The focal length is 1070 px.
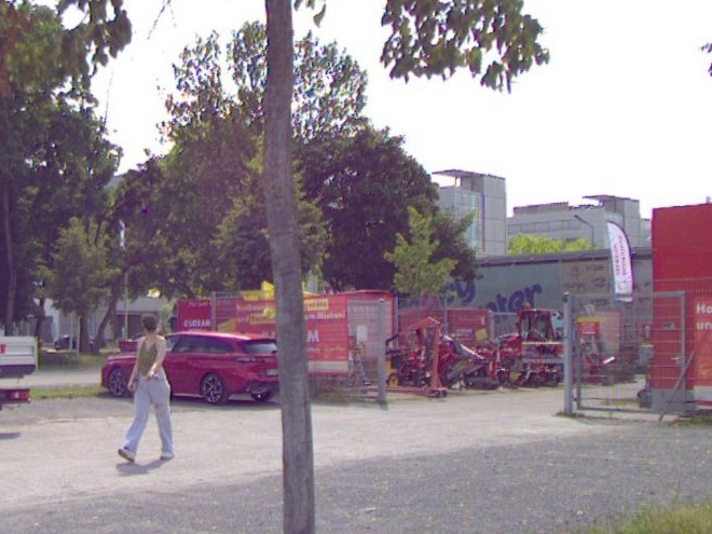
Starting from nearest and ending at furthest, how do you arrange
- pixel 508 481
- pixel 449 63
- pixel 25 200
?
pixel 449 63
pixel 508 481
pixel 25 200

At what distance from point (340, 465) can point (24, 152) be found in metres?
55.2

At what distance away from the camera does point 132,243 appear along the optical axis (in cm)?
7530

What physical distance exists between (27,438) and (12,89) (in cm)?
1233

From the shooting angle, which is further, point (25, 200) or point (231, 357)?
point (25, 200)

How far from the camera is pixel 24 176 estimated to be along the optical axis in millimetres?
59386

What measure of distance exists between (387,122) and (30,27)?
6126 cm

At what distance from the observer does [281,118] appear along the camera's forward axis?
328cm

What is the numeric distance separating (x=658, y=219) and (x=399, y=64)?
1995cm

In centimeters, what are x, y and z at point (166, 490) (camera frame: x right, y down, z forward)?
(-174, 199, 975)

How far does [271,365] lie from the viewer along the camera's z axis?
21454mm

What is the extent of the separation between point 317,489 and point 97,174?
5034 cm

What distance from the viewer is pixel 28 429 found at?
15316 mm

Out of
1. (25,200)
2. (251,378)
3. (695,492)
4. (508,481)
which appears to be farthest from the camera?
(25,200)

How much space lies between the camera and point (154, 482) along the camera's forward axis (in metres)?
10.2

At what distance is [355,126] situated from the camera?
60.4 metres

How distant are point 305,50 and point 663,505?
6.66 metres

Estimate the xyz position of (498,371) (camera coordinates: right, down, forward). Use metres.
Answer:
(3.50, 2.59, 28.73)

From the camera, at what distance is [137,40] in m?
3.53

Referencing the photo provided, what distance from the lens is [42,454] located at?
12.5 meters

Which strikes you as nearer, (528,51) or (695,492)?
(528,51)

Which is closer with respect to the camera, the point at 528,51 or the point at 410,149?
the point at 528,51

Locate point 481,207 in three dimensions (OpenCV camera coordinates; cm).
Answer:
(586, -278, 5553)
